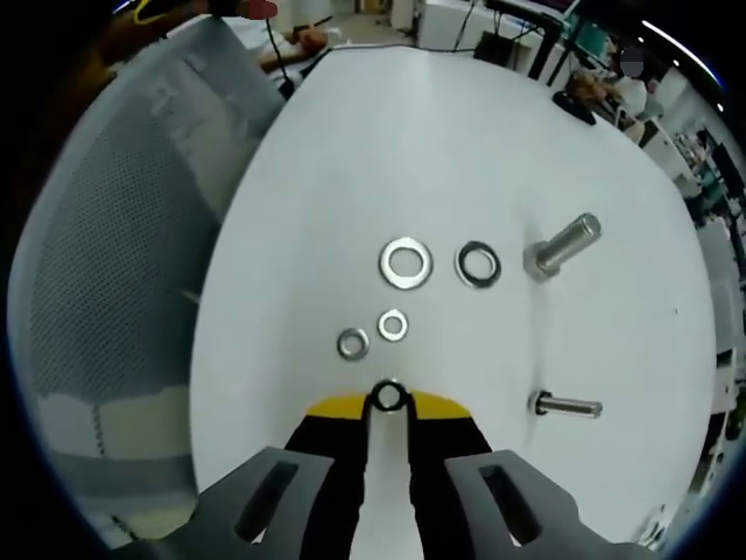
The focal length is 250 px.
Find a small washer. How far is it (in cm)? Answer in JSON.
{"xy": [392, 314], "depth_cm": 15.2}
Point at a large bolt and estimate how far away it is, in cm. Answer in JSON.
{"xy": [544, 257], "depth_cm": 14.7}
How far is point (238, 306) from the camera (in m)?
0.15
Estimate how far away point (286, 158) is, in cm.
19.1
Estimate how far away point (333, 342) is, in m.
0.15
